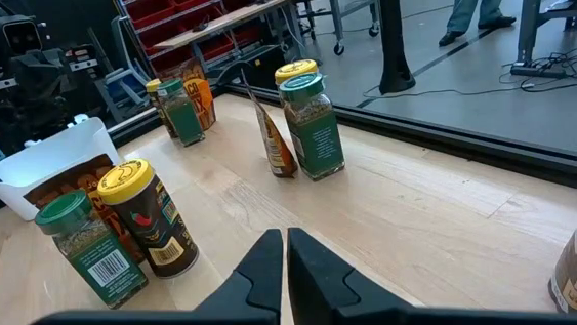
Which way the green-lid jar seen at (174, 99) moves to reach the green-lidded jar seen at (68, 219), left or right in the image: left.
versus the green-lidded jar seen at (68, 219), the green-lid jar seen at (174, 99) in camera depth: farther
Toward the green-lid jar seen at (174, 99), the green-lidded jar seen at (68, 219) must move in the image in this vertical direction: up.
